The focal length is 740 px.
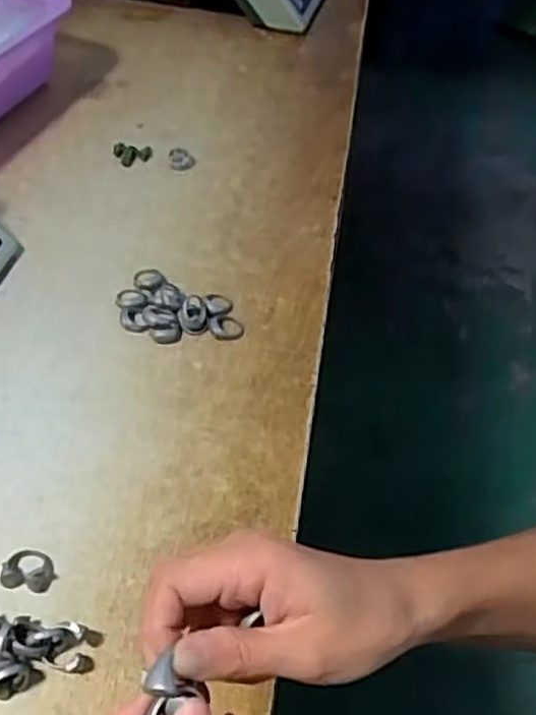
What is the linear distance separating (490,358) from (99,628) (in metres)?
1.345

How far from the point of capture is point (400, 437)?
1.445 metres

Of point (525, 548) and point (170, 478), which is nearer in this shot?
point (525, 548)

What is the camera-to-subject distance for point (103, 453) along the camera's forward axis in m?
0.469

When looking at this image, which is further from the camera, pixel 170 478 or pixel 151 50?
pixel 151 50

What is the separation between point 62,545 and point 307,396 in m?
0.195

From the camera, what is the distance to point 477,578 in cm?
33.0

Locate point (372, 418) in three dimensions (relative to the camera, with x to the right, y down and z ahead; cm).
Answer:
(20.3, 12.3, 148.2)

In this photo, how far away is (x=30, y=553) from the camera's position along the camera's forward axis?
41.4 cm

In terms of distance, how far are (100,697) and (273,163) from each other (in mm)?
494

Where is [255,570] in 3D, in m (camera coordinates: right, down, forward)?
(-0.005, 0.080, 0.276)

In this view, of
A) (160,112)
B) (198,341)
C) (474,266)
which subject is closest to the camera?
(198,341)

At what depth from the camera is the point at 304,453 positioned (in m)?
0.482

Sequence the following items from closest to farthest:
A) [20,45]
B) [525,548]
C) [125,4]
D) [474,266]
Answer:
[525,548], [20,45], [125,4], [474,266]

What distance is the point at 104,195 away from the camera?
25.85 inches

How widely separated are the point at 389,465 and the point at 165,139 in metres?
0.867

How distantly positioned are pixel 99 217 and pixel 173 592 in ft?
1.433

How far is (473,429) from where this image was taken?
1.460 metres

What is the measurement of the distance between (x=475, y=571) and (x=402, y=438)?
112.4cm

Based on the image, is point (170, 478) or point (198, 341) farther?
point (198, 341)

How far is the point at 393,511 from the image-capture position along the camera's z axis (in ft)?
4.316

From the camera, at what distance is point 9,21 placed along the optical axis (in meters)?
0.677

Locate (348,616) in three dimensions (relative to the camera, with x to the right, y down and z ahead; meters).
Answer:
(0.030, 0.100, 0.283)
